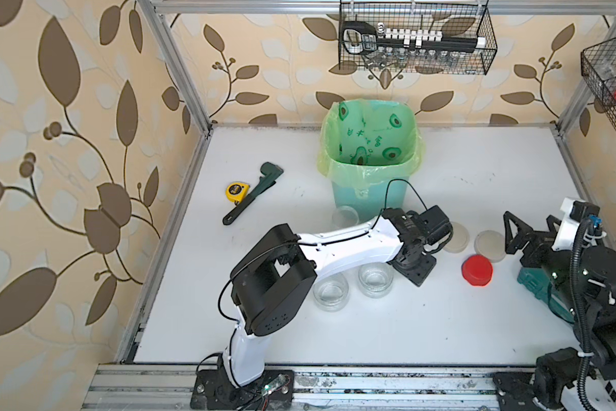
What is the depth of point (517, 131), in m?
1.220
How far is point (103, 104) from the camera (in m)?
0.790
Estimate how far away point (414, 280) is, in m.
0.762
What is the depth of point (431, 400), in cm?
74.2
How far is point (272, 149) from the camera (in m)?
1.218
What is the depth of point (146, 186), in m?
0.957
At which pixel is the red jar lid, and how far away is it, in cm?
(477, 269), 90.0 cm
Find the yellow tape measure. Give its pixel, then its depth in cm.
(235, 191), 103.6 cm
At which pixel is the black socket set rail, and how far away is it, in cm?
(364, 37), 84.0 cm
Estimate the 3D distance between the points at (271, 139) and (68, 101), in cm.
57.6
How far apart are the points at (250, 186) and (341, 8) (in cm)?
54.0
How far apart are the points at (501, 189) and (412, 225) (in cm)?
54.2
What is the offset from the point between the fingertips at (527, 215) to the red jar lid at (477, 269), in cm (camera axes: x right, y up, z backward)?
-4.2, -15.5, -17.6
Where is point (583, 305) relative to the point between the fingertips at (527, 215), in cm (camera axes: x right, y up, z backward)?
0.8, -10.9, 16.9
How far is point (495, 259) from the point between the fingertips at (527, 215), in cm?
23.5
